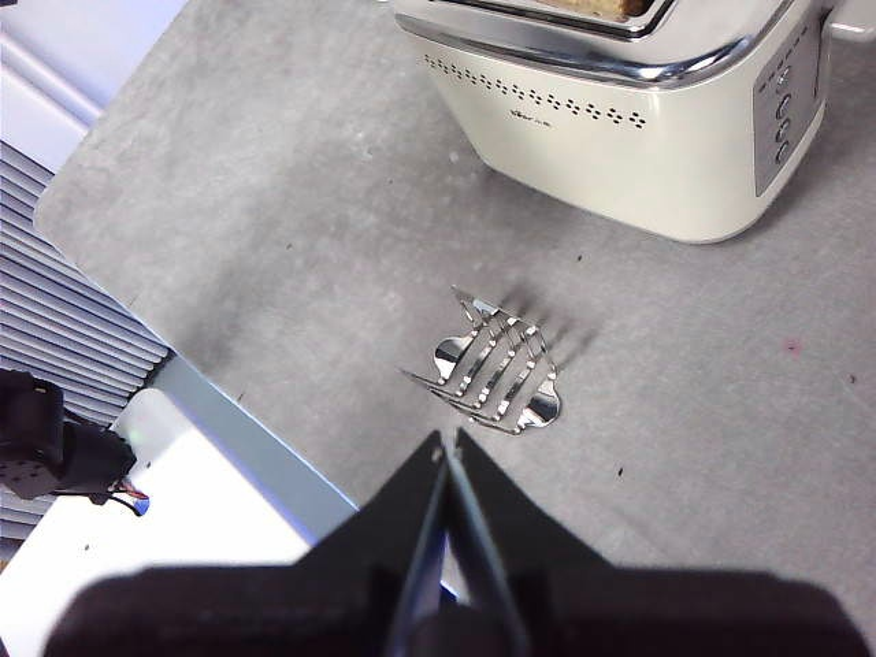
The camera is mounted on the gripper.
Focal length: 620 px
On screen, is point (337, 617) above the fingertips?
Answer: No.
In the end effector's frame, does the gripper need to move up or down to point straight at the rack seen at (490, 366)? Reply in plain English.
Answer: Move down.
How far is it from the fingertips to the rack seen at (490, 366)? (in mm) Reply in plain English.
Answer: Estimated at 347 mm.
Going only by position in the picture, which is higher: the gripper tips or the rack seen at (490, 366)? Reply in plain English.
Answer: The rack seen at (490, 366) is higher in the picture.
